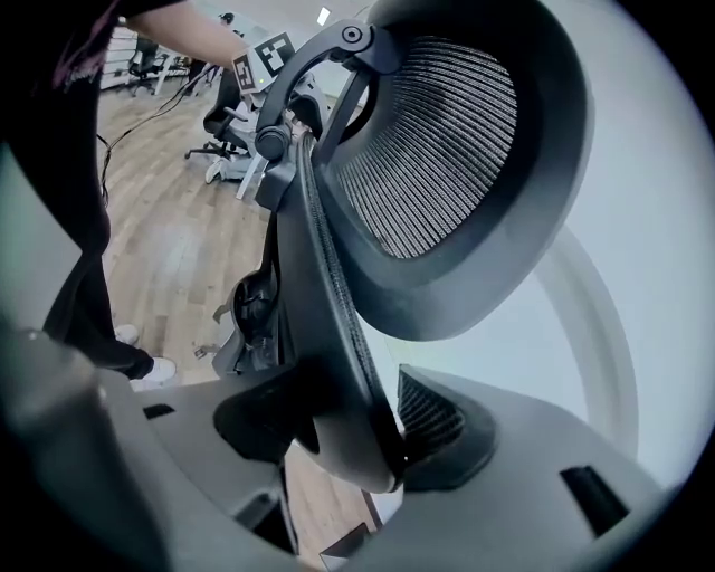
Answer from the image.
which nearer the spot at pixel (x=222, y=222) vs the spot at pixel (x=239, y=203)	the spot at pixel (x=222, y=222)
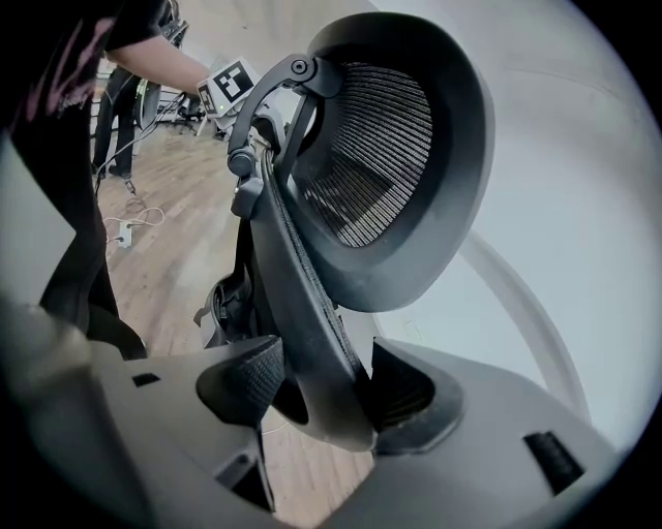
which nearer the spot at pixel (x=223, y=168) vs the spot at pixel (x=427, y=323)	the spot at pixel (x=427, y=323)
